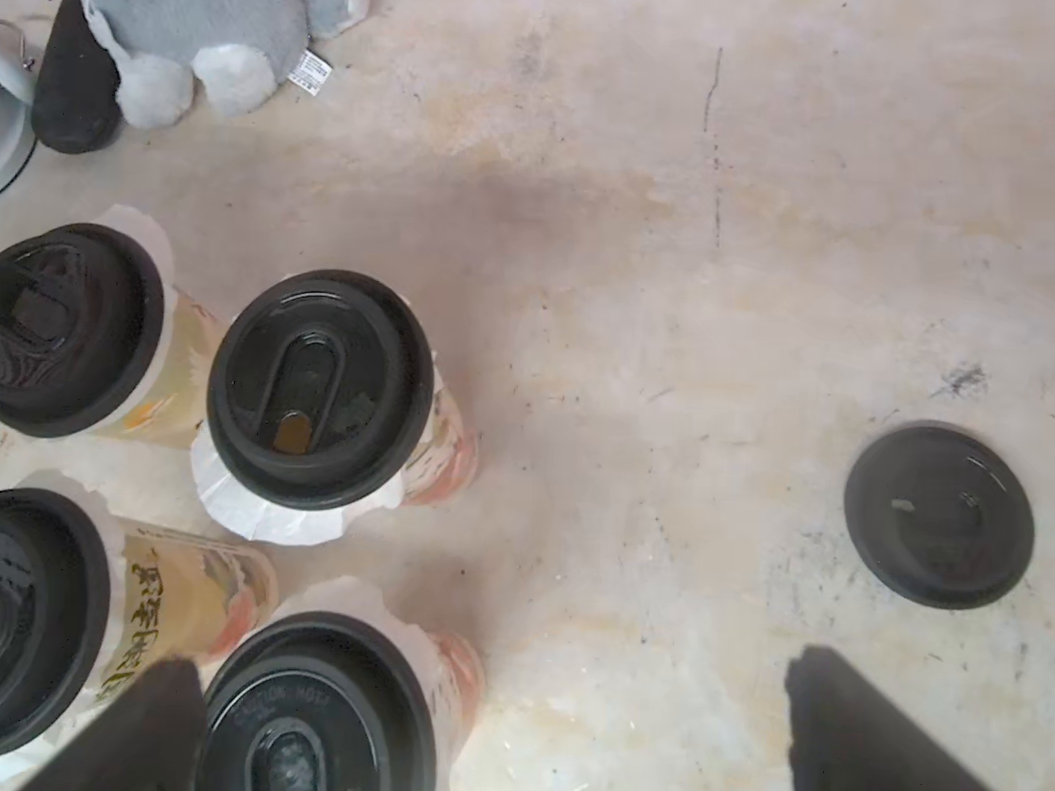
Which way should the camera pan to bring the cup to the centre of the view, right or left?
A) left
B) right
A

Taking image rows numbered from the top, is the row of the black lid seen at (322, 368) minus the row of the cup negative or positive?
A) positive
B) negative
B

